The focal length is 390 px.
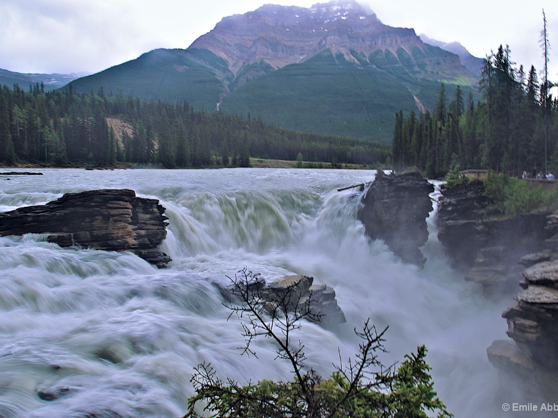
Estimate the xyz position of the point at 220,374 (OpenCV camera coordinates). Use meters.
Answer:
(-1.31, 3.70, 8.83)

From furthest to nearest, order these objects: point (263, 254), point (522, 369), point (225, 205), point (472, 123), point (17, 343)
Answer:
1. point (472, 123)
2. point (225, 205)
3. point (263, 254)
4. point (522, 369)
5. point (17, 343)

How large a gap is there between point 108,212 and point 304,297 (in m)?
9.41

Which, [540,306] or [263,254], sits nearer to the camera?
[540,306]

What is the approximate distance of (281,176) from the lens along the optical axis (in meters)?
54.1

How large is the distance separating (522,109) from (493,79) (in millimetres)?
4559

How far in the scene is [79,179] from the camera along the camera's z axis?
141 ft

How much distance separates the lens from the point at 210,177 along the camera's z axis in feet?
162

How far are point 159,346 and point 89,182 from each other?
35.1 metres

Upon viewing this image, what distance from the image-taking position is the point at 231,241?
22508 millimetres

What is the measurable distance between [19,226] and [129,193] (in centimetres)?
437

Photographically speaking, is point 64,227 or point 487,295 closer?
point 64,227

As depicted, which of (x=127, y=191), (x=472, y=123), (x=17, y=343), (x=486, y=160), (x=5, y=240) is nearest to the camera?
(x=17, y=343)

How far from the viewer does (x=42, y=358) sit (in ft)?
27.3

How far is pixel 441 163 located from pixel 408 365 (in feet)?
255

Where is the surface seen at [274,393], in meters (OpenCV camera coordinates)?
(-0.06, 2.34, 5.00)

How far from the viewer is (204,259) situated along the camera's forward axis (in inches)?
750

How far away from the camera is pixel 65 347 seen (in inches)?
350

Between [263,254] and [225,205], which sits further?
[225,205]

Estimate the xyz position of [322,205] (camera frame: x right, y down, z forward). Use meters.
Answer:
(3.27, -0.23, 29.63)

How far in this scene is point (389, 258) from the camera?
904 inches

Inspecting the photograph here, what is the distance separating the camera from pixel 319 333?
1199cm

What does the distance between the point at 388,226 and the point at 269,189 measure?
38.4 feet
